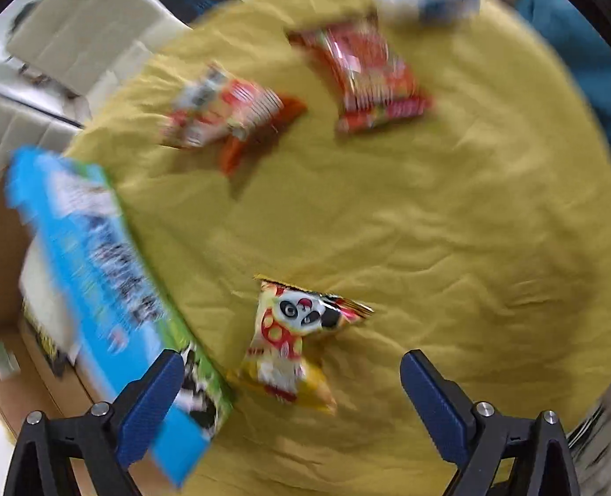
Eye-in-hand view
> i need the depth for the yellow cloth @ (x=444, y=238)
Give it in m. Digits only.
0.168
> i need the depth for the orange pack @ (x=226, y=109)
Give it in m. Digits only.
0.157
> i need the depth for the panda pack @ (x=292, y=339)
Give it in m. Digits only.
0.151
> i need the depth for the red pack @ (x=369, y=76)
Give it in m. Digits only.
0.162
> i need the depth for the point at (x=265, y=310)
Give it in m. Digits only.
0.160
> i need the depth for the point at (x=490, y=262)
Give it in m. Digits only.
0.163
